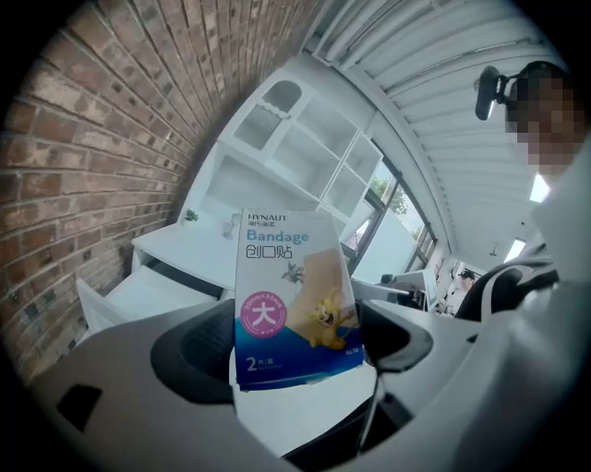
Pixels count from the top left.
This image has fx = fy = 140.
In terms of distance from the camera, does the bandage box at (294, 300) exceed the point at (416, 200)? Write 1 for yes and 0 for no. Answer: 0
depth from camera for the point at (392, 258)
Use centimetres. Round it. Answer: About 231 centimetres.
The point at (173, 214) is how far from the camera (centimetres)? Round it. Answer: About 75 centimetres.
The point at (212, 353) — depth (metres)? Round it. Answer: About 0.06 metres.
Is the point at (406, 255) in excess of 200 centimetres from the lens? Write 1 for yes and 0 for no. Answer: 1
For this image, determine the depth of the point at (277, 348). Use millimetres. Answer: About 80 millimetres.
